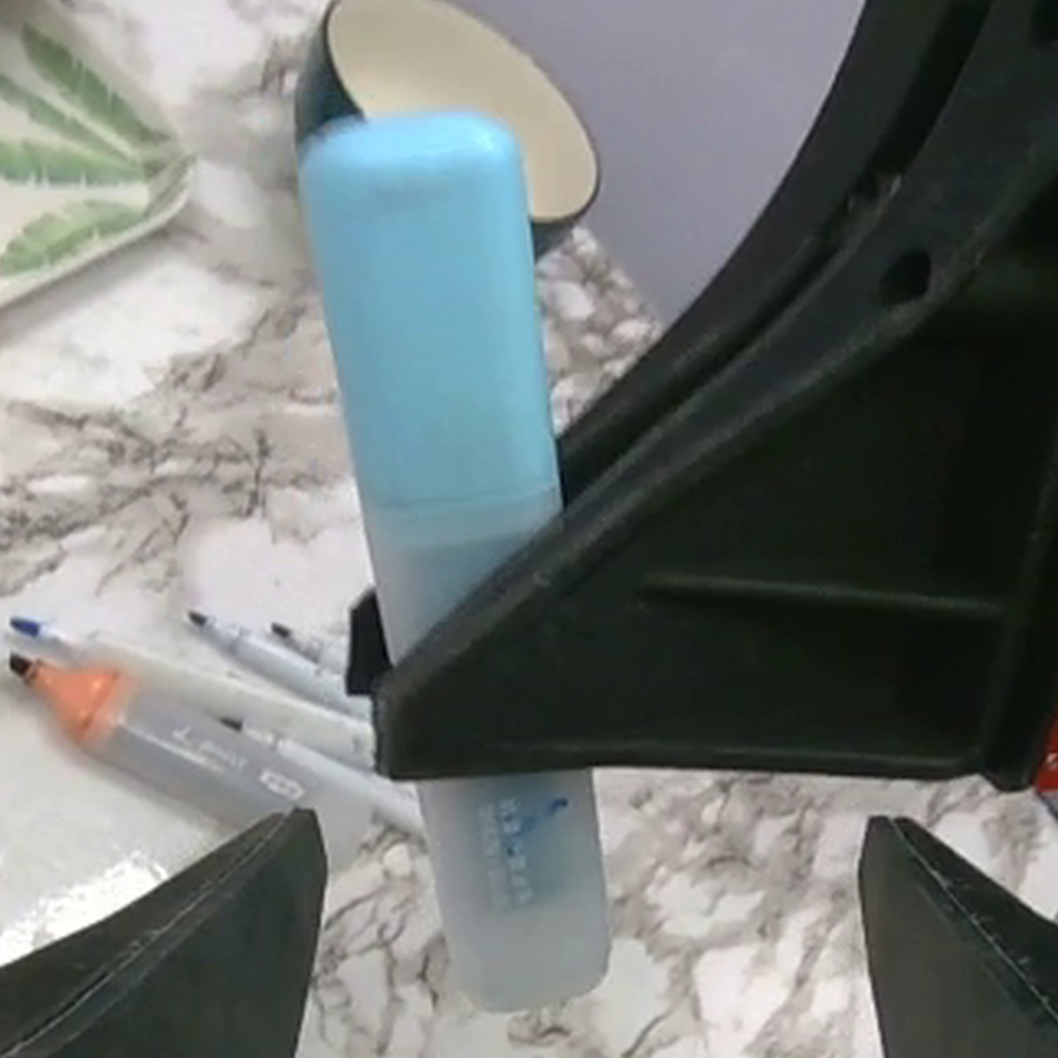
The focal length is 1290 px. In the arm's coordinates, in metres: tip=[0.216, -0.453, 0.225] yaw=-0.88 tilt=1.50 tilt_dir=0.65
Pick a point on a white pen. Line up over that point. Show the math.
White pen: pixel (270, 709)
Spot straight below the gripper: (453, 956)
Error right in the image ~ 0.011 m, after correcting for the viewing angle (in raw pixels, the point is left of the landing spot)
Error up in the image ~ 0.135 m
Image right, in the arm's axes = (cos(yaw), sin(yaw)) = (cos(-0.88), sin(-0.88)) = (0.637, -0.771)
Image up, in the arm's axes = (-sin(yaw), cos(yaw)) = (0.771, 0.637)
Move = error right * image right + error up * image up = 0.011 * (0.637, -0.771) + 0.135 * (0.771, 0.637) = (0.111, 0.078) m
New position = tip + move = (0.216, -0.453) + (0.111, 0.078) = (0.327, -0.375) m
Length of the move = sqrt(0.111**2 + 0.078**2) = 0.136 m
Lined up before the move (within 0.02 m)? 0.136 >= 0.02, so no
